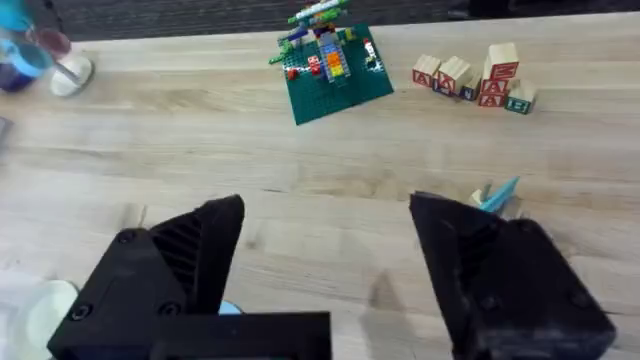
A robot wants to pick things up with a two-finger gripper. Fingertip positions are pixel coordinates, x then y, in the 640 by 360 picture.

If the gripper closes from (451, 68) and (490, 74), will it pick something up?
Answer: No

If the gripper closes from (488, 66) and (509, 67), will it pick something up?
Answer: No

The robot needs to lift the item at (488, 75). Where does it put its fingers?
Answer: [[472, 68], [526, 74]]

